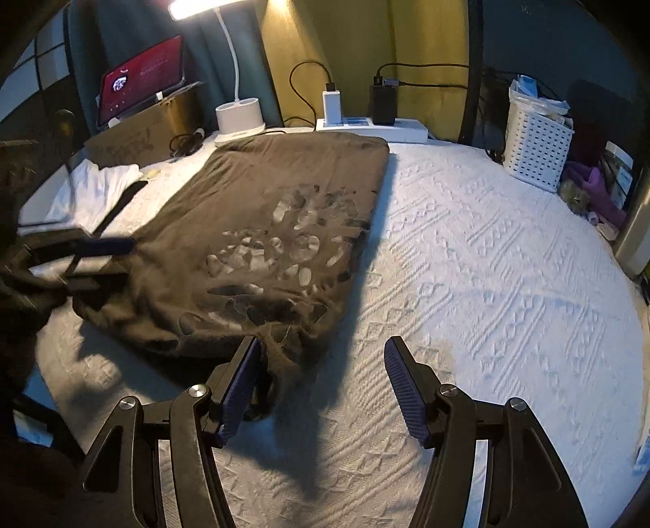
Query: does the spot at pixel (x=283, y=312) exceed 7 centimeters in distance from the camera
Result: yep
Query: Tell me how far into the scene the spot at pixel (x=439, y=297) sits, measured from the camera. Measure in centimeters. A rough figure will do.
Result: ~17 centimeters
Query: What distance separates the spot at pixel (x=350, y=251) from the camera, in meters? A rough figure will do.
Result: ~0.18 meters
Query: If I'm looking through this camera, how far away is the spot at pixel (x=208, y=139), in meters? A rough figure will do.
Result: ~0.46 meters
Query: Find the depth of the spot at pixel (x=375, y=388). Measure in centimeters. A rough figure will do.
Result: ~14 centimeters
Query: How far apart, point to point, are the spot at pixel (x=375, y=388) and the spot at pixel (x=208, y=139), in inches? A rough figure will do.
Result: ~22 inches
